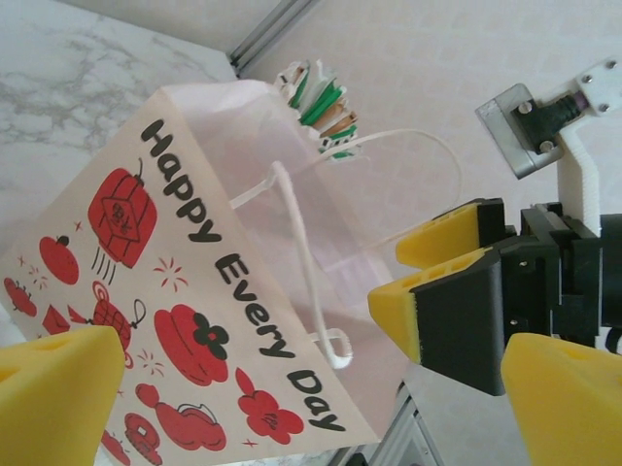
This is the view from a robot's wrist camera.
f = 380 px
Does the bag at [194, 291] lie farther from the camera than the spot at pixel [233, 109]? no
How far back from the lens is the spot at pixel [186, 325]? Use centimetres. 22.1
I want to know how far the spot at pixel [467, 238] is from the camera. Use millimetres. 254
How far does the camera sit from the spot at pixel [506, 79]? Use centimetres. 57.2
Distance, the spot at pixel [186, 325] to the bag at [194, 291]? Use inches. 1.1
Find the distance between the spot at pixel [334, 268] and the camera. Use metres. 0.296
